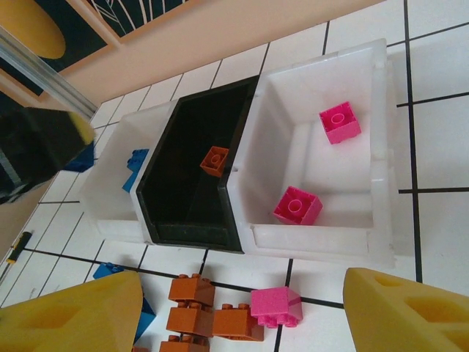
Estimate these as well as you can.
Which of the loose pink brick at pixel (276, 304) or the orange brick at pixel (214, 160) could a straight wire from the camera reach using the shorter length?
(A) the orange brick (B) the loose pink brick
(B) the loose pink brick
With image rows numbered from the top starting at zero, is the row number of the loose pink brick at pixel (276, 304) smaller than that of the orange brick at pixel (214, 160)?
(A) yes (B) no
(B) no
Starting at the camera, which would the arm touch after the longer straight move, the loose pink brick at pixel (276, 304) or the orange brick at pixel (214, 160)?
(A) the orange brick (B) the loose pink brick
(A) the orange brick
